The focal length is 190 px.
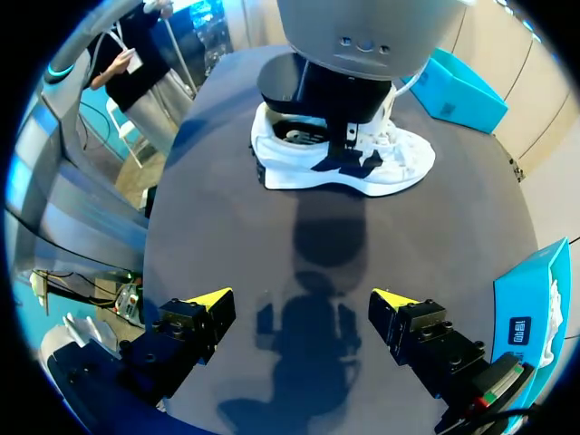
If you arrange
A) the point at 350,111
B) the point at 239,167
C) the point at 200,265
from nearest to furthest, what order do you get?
the point at 350,111
the point at 200,265
the point at 239,167

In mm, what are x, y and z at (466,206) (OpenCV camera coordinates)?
(313, -32, 266)

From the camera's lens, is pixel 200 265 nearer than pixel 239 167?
Yes

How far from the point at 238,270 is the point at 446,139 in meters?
0.509

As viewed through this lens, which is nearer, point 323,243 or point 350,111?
point 350,111

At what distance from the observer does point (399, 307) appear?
0.260 feet

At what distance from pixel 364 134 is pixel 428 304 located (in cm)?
19.8

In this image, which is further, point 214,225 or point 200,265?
point 214,225

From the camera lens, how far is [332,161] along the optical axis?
22.5 cm

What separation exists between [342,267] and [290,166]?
148 millimetres

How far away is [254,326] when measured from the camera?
0.724 feet

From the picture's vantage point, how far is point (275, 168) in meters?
0.245

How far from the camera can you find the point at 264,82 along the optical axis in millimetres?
140

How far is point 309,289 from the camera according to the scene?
0.236m

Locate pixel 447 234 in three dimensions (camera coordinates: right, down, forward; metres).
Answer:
(0.239, 0.019, 0.251)

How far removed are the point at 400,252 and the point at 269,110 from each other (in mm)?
259

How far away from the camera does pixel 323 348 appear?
208 millimetres

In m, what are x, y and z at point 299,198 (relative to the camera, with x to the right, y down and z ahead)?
(-0.005, -0.037, 0.282)

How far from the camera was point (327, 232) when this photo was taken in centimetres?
26.2

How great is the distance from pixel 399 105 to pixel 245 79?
0.438 metres

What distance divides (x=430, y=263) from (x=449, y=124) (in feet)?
1.300

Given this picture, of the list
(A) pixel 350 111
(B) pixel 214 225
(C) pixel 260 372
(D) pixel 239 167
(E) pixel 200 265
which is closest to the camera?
(A) pixel 350 111

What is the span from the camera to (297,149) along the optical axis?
21.3 cm
